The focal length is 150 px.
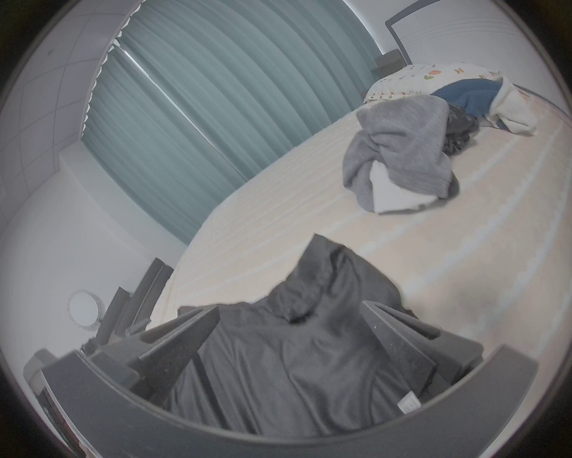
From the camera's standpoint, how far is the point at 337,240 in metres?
0.251

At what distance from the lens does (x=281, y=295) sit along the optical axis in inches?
8.72

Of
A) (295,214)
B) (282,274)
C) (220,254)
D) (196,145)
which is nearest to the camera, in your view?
(282,274)

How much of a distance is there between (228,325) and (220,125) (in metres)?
1.508

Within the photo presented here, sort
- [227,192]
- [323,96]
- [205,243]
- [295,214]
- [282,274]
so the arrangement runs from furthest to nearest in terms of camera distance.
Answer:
[227,192] > [323,96] > [205,243] > [295,214] > [282,274]

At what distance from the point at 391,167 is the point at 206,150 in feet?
5.279

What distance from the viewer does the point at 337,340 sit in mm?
139

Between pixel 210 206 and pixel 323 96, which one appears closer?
pixel 323 96

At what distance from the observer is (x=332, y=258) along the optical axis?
20.8 cm

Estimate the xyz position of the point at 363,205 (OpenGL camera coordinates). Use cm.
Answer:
(13.5, 4.1, -24.8)

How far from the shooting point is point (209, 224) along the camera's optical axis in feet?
3.470

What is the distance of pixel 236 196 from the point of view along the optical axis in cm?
108.3

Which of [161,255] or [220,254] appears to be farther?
[161,255]

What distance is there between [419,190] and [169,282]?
113.2 centimetres

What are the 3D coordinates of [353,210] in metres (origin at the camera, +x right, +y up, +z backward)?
(0.126, 0.034, -0.271)

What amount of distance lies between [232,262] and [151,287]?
215.9cm

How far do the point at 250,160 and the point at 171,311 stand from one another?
4.382 feet

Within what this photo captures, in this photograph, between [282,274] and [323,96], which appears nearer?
[282,274]

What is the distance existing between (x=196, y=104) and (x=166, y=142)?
52.9cm

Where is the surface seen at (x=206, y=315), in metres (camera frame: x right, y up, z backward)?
(-0.045, -0.049, -0.075)

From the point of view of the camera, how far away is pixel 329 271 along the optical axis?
203mm

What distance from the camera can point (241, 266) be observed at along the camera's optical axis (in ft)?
1.273

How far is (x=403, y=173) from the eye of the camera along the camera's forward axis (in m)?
0.161
